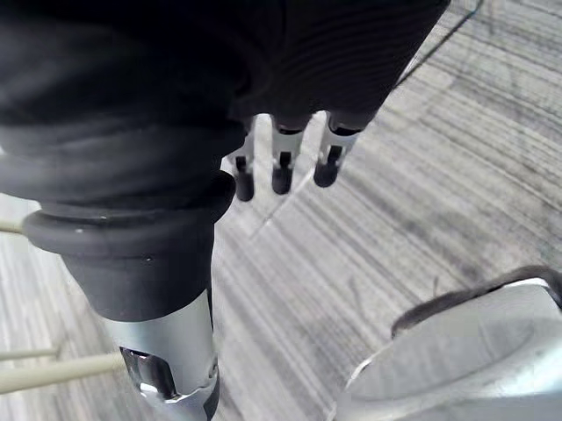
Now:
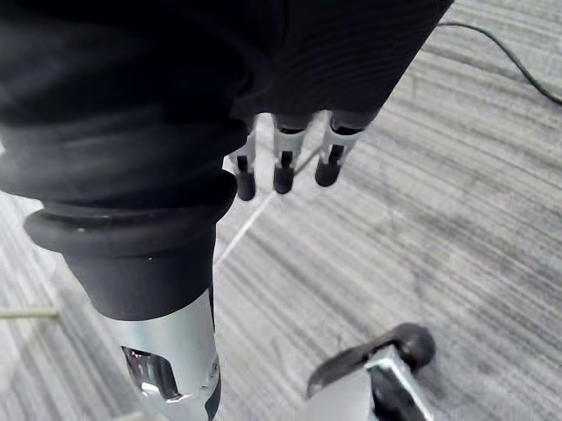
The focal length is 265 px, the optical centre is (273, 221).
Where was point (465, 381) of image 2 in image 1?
out of view
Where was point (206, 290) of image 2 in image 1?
on the gripper
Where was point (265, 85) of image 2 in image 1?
on the gripper
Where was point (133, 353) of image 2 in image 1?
on the gripper
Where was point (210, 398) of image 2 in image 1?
on the gripper
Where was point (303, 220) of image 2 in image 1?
[395, 145]
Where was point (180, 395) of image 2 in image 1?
on the gripper
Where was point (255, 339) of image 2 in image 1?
[328, 276]
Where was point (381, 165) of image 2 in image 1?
[509, 72]
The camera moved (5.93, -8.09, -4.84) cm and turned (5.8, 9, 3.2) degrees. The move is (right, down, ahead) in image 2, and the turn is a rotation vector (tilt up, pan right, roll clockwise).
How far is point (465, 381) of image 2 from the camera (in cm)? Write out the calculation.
Same point in image 1: out of view, so can't triangulate
Depth by eye: about 35.6 cm
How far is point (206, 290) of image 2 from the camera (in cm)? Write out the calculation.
Same point in image 1: it moves with the camera, so can't triangulate
Depth by eye: about 6.9 cm
